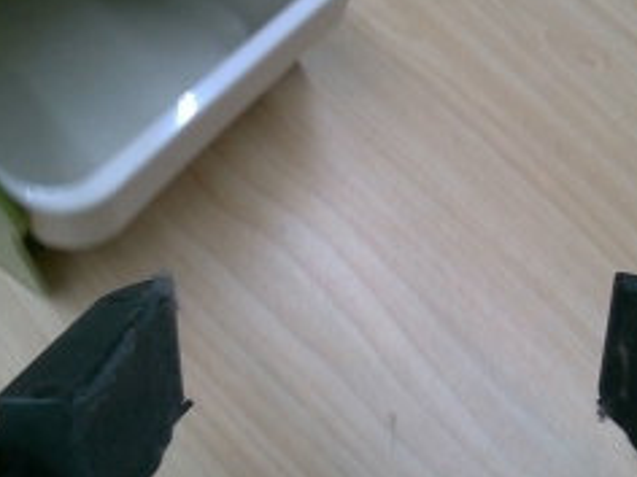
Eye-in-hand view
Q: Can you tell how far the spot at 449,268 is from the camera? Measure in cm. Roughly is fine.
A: 22 cm.
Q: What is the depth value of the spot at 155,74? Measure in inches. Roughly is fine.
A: 9 in.
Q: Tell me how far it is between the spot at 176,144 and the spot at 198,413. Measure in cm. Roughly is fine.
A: 8 cm.
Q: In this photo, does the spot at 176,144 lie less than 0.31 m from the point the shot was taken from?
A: Yep.
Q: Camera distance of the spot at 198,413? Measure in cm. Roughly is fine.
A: 18 cm.
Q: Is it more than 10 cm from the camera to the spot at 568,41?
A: Yep.
